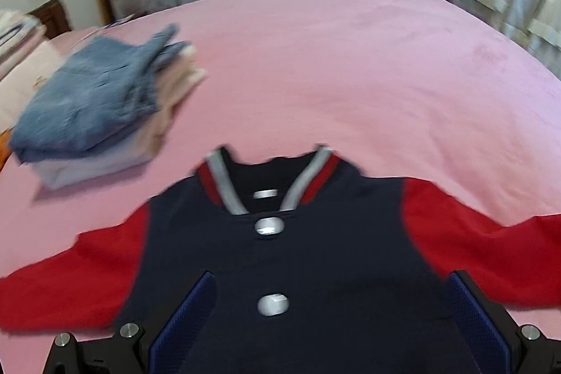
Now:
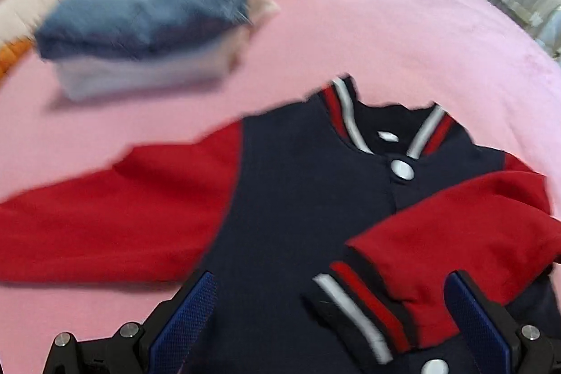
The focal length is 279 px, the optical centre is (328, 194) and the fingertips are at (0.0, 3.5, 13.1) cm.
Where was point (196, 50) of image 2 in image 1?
[121, 143]
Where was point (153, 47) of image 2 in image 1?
[88, 148]
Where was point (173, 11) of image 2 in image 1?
[93, 119]
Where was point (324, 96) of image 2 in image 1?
[200, 172]
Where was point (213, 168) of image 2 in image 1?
[128, 245]
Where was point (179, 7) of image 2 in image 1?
[97, 114]
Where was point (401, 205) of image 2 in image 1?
[262, 260]
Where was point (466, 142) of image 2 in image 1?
[354, 179]
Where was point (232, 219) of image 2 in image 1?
[137, 283]
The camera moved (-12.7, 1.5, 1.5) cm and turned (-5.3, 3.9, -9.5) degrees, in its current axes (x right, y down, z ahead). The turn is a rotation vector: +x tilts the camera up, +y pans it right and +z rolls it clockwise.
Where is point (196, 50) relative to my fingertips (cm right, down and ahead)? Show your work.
Match in image 1: (121, 143)
Lens distortion: too large to triangulate
Depth ≈ 22.9 cm
Right of the camera ≈ -13.2 cm
Down from the camera ≈ -14.4 cm
From the fingertips = (right, down, depth) - fingertips = (-13.2, -14.4, 22.9) - (0.0, 3.5, 13.1) = (-13.2, -17.9, 9.8) cm
Is that point where the fingertips would close? no
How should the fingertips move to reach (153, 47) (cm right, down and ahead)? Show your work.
Match in image 1: (88, 148)
Lens distortion: too large to triangulate
Depth ≈ 20.7 cm
Right of the camera ≈ -17.4 cm
Down from the camera ≈ -14.6 cm
From the fingertips = (right, down, depth) - fingertips = (-17.4, -14.6, 20.7) - (0.0, 3.5, 13.1) = (-17.4, -18.1, 7.6) cm
Is that point where the fingertips would close? no
